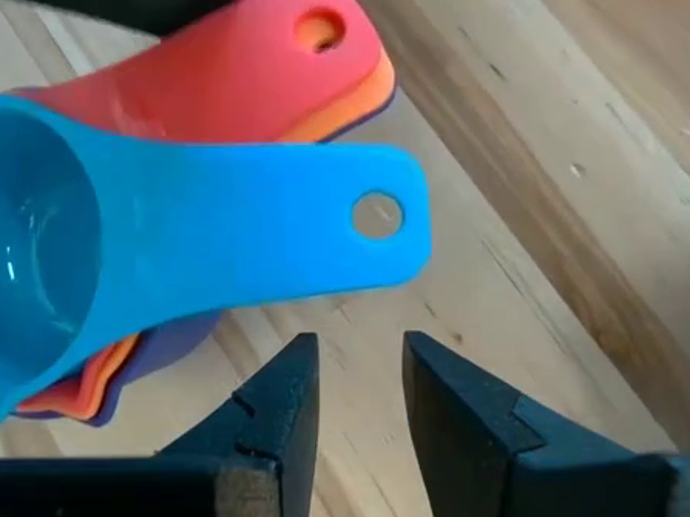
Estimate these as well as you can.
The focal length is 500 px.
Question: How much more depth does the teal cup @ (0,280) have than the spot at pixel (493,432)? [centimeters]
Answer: 7.6

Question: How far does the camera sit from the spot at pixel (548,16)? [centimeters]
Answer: 14.6

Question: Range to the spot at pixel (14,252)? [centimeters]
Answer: 14.3

